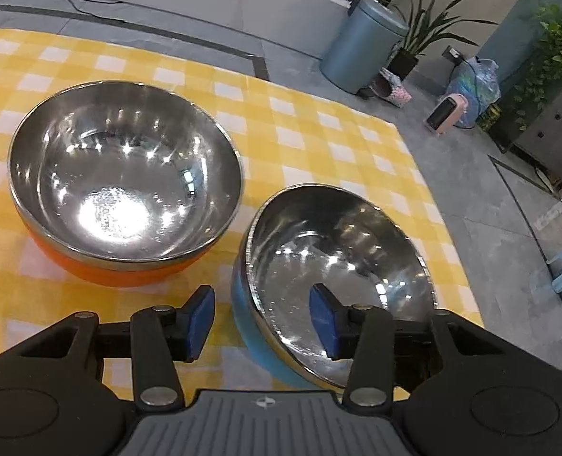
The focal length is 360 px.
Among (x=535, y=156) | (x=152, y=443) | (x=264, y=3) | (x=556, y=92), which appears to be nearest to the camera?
(x=152, y=443)

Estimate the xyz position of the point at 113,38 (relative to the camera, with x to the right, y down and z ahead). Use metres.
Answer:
(-0.555, -0.628, 0.974)

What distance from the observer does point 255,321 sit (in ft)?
0.48

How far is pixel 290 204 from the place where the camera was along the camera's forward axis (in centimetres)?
19.7

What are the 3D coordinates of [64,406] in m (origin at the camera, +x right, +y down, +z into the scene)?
(-0.039, 0.034, 0.051)

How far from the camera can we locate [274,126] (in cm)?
33.8

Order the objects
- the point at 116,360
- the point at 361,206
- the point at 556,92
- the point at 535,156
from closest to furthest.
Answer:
the point at 116,360 → the point at 361,206 → the point at 556,92 → the point at 535,156

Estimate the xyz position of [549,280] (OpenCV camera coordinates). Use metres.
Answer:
(1.353, 0.282, 1.410)

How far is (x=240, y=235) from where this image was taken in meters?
0.24

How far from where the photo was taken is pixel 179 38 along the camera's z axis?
1.13m

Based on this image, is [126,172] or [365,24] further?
[365,24]

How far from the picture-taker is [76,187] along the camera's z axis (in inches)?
6.59

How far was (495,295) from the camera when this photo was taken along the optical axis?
3.531 ft

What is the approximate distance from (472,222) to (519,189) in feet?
3.21

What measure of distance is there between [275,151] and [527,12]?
7.534ft

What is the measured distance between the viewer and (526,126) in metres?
1.96

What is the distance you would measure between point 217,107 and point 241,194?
17.9cm

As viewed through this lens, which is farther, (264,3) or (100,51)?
(264,3)

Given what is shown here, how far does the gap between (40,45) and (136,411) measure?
0.36 metres

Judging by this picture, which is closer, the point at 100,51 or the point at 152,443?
the point at 152,443

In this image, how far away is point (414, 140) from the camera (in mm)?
1433

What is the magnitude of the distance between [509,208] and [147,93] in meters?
1.90

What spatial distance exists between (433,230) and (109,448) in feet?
1.23
